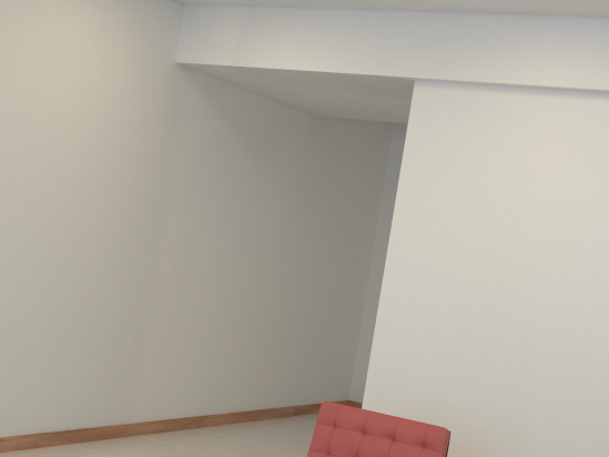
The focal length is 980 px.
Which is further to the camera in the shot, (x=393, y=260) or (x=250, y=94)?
(x=250, y=94)

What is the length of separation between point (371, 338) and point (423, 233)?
13.5 ft

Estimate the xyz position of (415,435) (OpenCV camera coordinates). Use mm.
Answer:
(543, 1012, 4790)

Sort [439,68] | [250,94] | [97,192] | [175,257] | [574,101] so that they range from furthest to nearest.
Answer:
1. [250,94]
2. [175,257]
3. [97,192]
4. [439,68]
5. [574,101]

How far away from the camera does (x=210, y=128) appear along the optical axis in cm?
773

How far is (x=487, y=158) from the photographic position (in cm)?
602

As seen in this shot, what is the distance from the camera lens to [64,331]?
673cm

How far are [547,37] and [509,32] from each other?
0.81 feet

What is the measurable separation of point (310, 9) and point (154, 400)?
316 cm

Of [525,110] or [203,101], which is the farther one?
[203,101]

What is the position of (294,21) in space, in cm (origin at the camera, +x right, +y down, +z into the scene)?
(-7, -142, 678)

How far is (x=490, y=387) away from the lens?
586cm

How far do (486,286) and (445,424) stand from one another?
88 centimetres

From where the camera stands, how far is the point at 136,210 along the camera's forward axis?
7.16 meters

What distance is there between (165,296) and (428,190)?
239cm

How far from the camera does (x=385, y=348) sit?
6252 mm

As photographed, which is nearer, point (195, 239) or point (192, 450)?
point (192, 450)

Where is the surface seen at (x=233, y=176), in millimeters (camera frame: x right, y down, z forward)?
(-570, -420, 8063)

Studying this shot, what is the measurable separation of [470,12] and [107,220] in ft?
9.35

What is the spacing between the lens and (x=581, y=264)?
5638 millimetres

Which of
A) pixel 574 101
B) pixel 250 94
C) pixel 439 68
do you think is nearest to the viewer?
pixel 574 101

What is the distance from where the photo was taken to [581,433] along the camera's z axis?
5.54 meters

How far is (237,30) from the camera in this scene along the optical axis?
702 cm
